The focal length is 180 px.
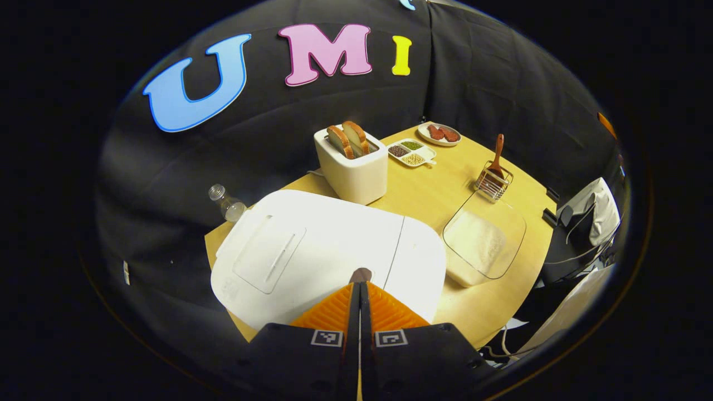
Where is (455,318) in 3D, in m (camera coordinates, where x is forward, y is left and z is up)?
(0.259, -0.204, -0.271)

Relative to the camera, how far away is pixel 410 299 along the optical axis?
0.141 meters

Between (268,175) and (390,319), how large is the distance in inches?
24.00

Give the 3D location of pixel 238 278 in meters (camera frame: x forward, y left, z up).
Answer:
(0.149, 0.133, -0.094)

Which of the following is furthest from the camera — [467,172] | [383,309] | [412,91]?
[412,91]

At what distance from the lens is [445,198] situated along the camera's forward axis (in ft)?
1.541

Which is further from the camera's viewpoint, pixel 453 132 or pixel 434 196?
pixel 453 132

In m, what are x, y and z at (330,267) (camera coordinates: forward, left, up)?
(0.160, 0.027, -0.069)

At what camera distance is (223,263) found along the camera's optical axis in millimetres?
158

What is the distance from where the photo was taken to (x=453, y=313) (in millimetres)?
268

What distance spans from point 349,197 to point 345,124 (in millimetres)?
208

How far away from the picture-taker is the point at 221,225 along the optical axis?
48.3cm

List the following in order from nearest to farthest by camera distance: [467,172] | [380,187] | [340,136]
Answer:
[340,136] → [380,187] → [467,172]

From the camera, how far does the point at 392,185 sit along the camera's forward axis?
0.527 metres

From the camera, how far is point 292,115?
0.466m

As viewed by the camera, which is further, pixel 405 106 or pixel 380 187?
pixel 405 106

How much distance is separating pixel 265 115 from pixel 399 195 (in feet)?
1.575

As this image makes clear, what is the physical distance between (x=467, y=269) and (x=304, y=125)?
638 mm

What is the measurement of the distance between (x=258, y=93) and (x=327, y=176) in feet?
1.171

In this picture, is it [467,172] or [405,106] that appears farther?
[405,106]

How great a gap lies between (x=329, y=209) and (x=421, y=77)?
969mm

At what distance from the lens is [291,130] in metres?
0.503

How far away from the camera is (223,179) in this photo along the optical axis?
438 millimetres
